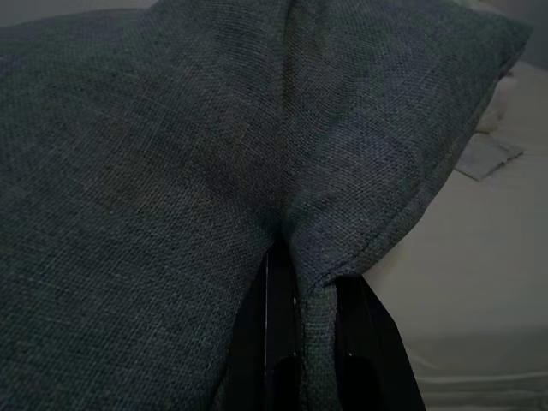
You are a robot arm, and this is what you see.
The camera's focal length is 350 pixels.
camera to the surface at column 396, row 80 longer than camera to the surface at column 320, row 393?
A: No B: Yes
B

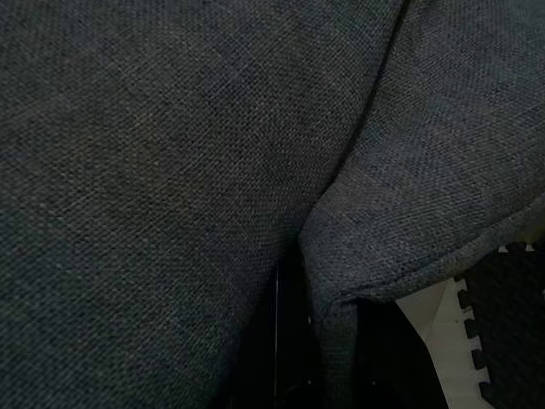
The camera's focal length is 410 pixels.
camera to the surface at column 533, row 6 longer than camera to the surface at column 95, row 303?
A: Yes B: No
A

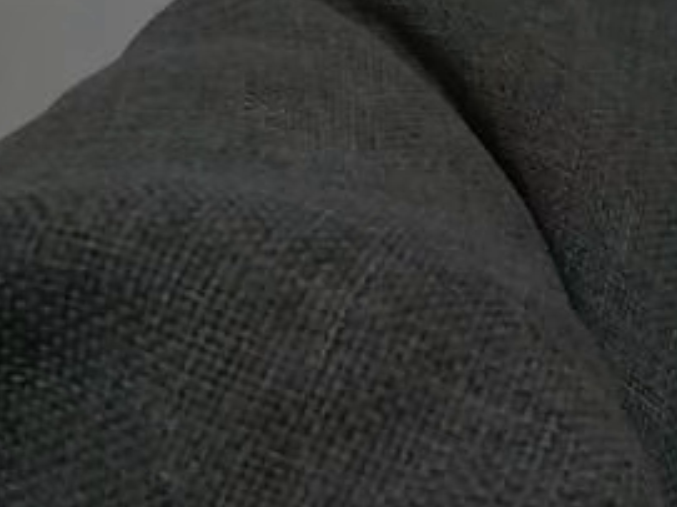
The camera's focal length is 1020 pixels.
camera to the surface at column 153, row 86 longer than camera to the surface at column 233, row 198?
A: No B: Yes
B

